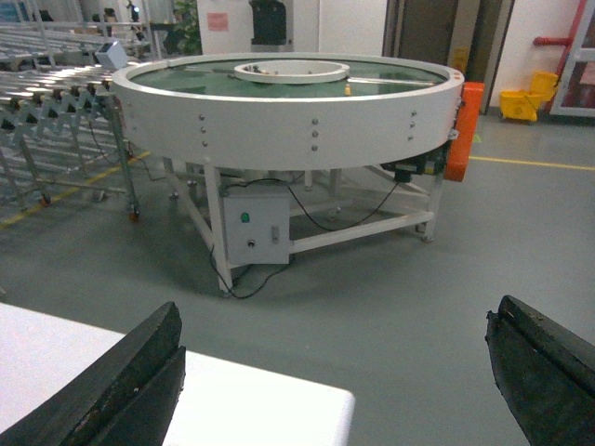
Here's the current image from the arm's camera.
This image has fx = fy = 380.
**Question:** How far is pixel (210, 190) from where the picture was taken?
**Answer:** Approx. 1370 millimeters.

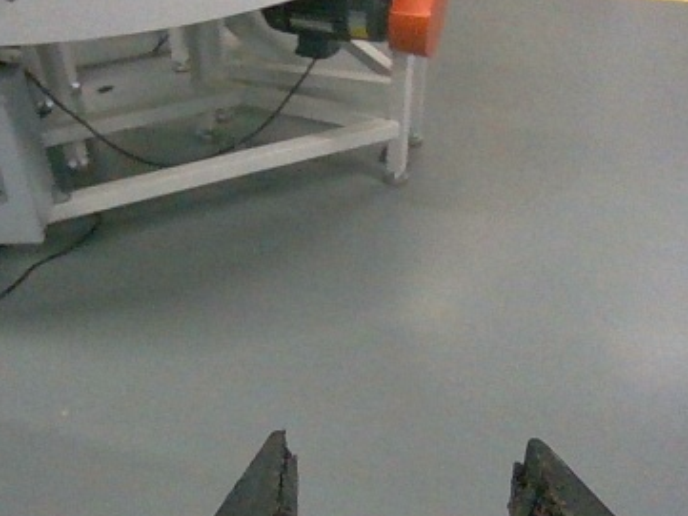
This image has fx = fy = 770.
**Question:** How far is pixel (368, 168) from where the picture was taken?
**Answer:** Approx. 2010 millimeters.

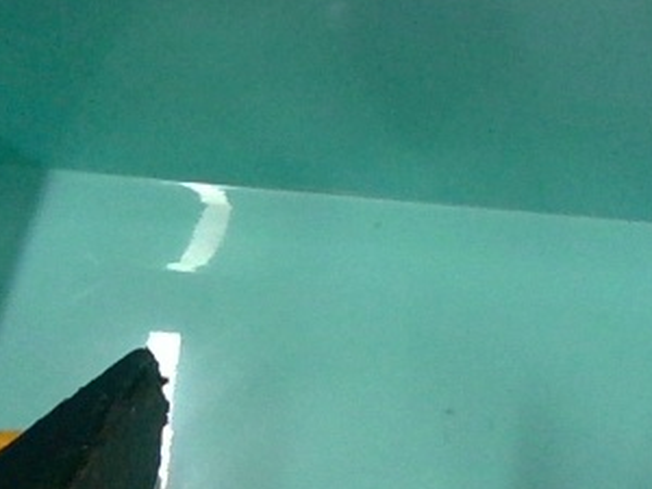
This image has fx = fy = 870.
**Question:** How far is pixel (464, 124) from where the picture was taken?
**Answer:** Approx. 200 millimeters.

